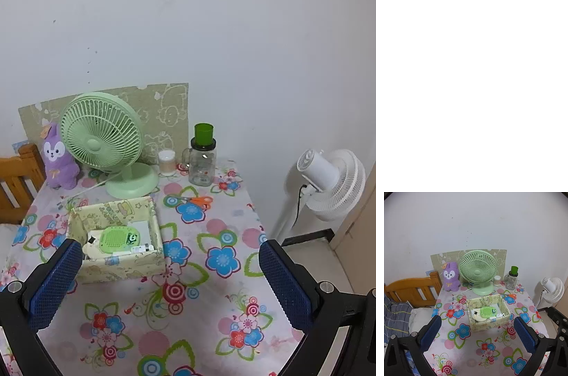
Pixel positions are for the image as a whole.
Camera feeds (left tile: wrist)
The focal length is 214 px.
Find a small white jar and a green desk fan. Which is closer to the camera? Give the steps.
Small white jar: pixel (167, 162), depth: about 66.9 cm
Green desk fan: pixel (103, 137), depth: about 44.8 cm
Compare the depths: 44.8 < 66.9
Answer: green desk fan
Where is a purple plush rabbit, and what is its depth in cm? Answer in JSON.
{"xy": [57, 158], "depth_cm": 61.8}
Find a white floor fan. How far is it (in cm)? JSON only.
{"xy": [329, 182], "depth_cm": 60.7}
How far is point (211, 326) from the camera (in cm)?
33.0
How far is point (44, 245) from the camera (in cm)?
49.0
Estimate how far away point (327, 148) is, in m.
0.756
